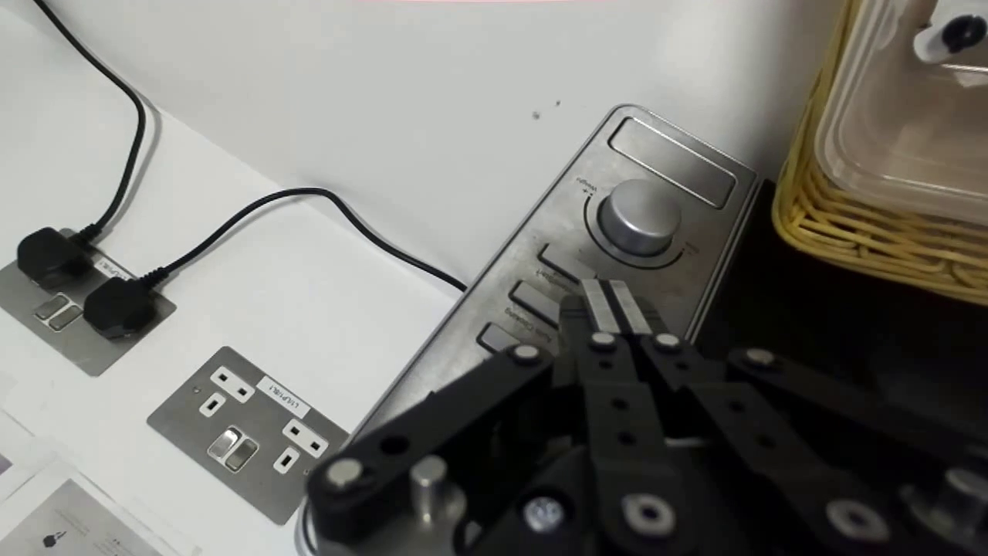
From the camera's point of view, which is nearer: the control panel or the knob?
the control panel
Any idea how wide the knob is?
31 millimeters
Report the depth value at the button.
194 millimeters
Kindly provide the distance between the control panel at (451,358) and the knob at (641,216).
97 millimeters
